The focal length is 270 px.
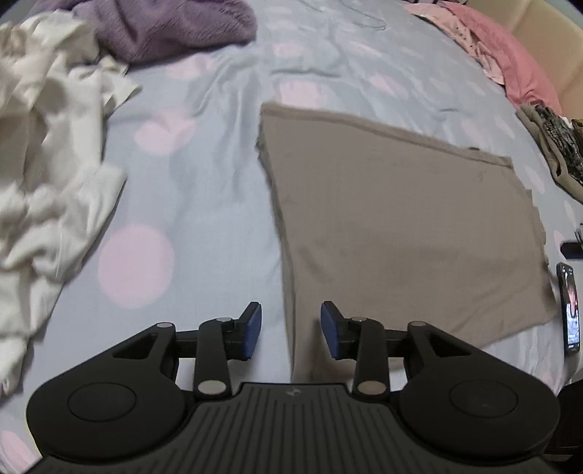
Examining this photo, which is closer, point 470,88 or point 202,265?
point 202,265

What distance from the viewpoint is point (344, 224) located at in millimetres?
244

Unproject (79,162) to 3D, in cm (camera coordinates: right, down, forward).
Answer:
(-21.7, -8.1, 20.4)

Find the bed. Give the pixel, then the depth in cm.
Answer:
(204, 204), 23.5 cm

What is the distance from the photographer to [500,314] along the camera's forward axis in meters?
0.239

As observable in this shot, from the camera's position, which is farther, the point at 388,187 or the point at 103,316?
the point at 388,187

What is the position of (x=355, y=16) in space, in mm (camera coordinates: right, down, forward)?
(183, -673, 587)

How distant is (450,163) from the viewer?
318 millimetres

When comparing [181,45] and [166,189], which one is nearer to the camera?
[166,189]

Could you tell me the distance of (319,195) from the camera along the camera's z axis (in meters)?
0.247

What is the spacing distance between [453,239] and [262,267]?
0.690 feet

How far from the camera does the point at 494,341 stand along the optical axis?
0.737 ft

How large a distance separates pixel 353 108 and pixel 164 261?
30.4cm

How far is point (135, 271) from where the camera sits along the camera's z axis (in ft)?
0.656

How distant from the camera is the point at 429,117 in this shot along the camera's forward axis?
0.373 m

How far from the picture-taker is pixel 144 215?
22.1 cm

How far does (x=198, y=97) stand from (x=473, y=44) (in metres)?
1.142

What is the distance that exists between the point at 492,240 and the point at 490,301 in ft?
0.272

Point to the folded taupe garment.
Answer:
(401, 233)
